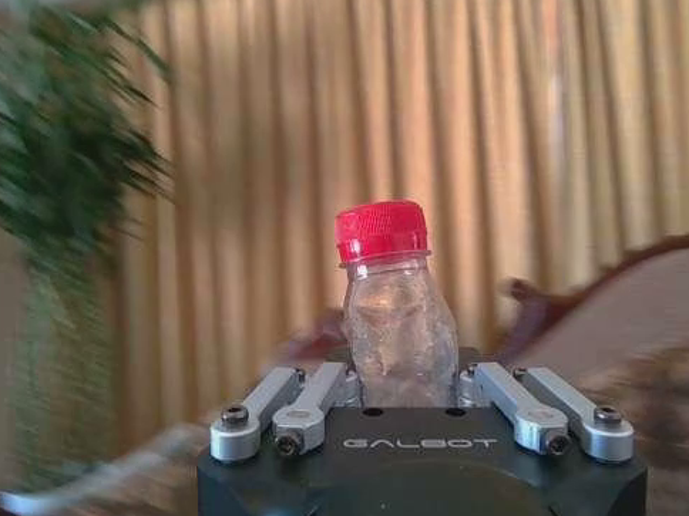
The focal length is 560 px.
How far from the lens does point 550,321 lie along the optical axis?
1462 millimetres

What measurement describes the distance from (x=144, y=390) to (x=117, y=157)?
1.10m

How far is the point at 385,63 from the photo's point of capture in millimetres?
2056

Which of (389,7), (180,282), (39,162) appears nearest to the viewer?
(39,162)

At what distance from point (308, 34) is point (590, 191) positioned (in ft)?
4.01

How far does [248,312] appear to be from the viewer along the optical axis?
2.32 m

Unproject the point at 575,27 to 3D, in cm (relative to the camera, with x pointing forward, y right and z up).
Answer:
(181.0, 78.6, 78.5)

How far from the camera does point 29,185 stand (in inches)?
67.99

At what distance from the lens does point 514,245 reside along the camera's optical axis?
1902mm

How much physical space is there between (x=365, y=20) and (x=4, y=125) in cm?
126.7

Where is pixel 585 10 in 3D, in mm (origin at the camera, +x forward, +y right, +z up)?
(1804, 820, 843)

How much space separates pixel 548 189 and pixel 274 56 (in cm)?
119.9

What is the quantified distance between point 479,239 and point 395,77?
682mm

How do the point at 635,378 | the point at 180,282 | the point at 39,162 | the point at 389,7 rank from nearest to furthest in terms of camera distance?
the point at 635,378
the point at 39,162
the point at 389,7
the point at 180,282

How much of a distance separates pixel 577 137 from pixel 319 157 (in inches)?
37.38

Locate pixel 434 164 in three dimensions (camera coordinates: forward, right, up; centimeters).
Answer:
(199.9, 32.9, 34.3)

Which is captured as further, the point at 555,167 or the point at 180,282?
the point at 180,282

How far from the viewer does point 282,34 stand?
2207mm

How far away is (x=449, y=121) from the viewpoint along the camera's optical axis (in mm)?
1985

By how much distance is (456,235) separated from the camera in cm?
198.9

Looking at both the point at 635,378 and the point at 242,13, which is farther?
the point at 242,13

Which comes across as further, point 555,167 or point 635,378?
point 555,167

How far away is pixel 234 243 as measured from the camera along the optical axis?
7.606 feet
